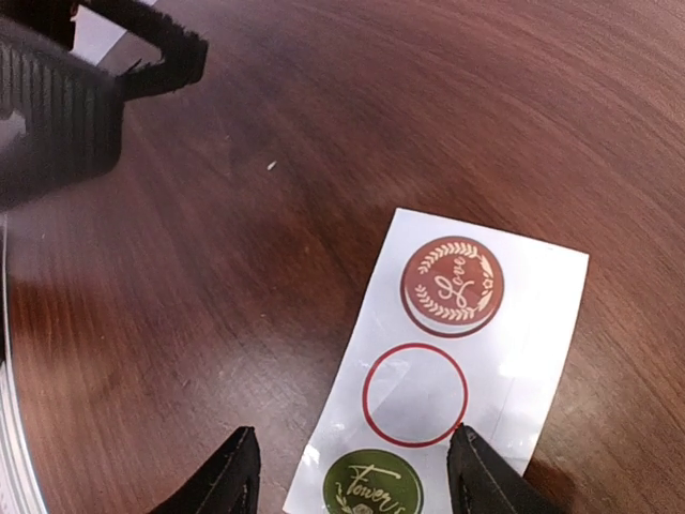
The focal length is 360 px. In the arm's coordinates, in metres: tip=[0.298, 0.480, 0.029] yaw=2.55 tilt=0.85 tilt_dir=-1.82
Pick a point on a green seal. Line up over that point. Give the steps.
Green seal: at (373, 487)
Where the gripper would land: (369, 442)
Gap right in the image ~ 0.001 m
Gap up in the image ~ -0.015 m
Image right, in the arm's axes = (cos(yaw), sin(yaw)) = (cos(2.55), sin(2.55)) = (-0.830, 0.558)
Image up, in the arm's axes = (-sin(yaw), cos(yaw)) = (-0.558, -0.830)
Move = gap right * image right + gap up * image up = 0.001 * (-0.830, 0.558) + (-0.015) * (-0.558, -0.830) = (0.008, 0.013) m
Target = tip + move = (0.298, 0.480) + (0.008, 0.013) = (0.306, 0.493) m
Distance to move = sqrt(0.008**2 + 0.013**2) = 0.015 m
Lined up to begin with (within 0.02 m)? 0.015 < 0.02, so yes
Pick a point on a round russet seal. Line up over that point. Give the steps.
Round russet seal: at (452, 284)
Where the gripper would land: (369, 442)
Gap right in the image ~ 0.029 m
Gap up in the image ~ 0.048 m
Image right, in the arm's axes = (cos(yaw), sin(yaw)) = (cos(2.55), sin(2.55)) = (-0.830, 0.558)
Image up, in the arm's axes = (-sin(yaw), cos(yaw)) = (-0.558, -0.830)
Move = gap right * image right + gap up * image up = 0.029 * (-0.830, 0.558) + 0.048 * (-0.558, -0.830) = (-0.051, -0.024) m
Target = tip + move = (0.298, 0.480) + (-0.051, -0.024) = (0.247, 0.456) m
Distance to move = sqrt((-0.051)**2 + (-0.024)**2) = 0.056 m
Lined up to begin with (within 0.02 m)? 0.056 >= 0.02, so no
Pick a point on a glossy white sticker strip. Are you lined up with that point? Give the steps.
Glossy white sticker strip: at (503, 321)
Where the gripper would land: (369, 442)
Gap right in the image ~ 0.044 m
Gap up in the image ~ 0.035 m
Image right, in the arm's axes = (cos(yaw), sin(yaw)) = (cos(2.55), sin(2.55)) = (-0.830, 0.558)
Image up, in the arm's axes = (-sin(yaw), cos(yaw)) = (-0.558, -0.830)
Move = gap right * image right + gap up * image up = 0.044 * (-0.830, 0.558) + 0.035 * (-0.558, -0.830) = (-0.056, -0.004) m
Target = tip + move = (0.298, 0.480) + (-0.056, -0.004) = (0.242, 0.476) m
Distance to move = sqrt((-0.056)**2 + (-0.004)**2) = 0.056 m
Lined up (within 0.02 m)? 0.056 >= 0.02, so no
